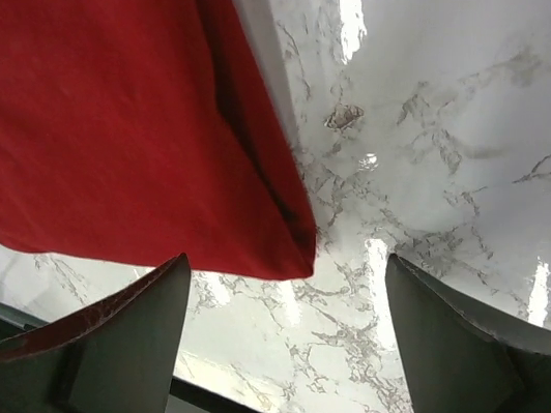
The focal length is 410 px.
Exercise: find the lateral displacement from the fingertips to the cloth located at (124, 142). (Unit: m) Roughly is fine. Number only. Count right as positive.
-0.07
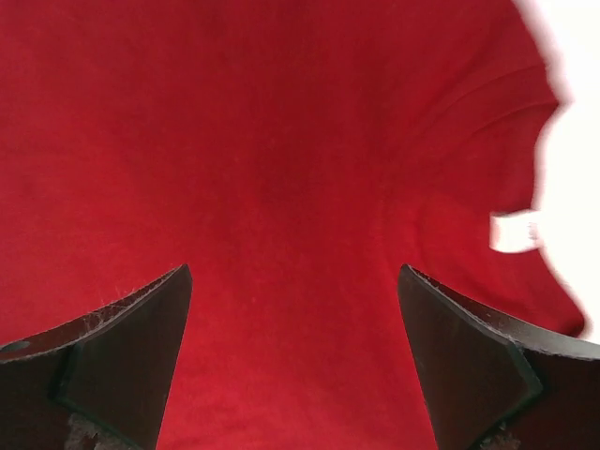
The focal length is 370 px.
Exercise: find the lateral displacement from the fingertips to the white neck label. (Unit: m) Roughly is fine. Number only. Count right as positive.
0.12
